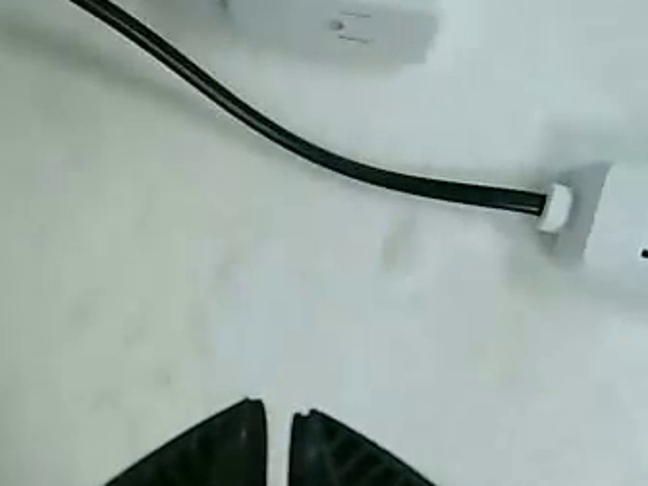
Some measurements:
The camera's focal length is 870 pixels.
> Camera-to-spot at x=29, y=351 range?
Options: 219 mm | 403 mm | 741 mm | 119 mm
219 mm
> Checking: how far is the small white plastic outlet socket at x=637, y=232 from my camera right now?
Options: 128 mm | 206 mm | 330 mm | 80 mm
206 mm
> Report the depth value at the spot at x=242, y=199.
Options: 418 mm | 221 mm
221 mm
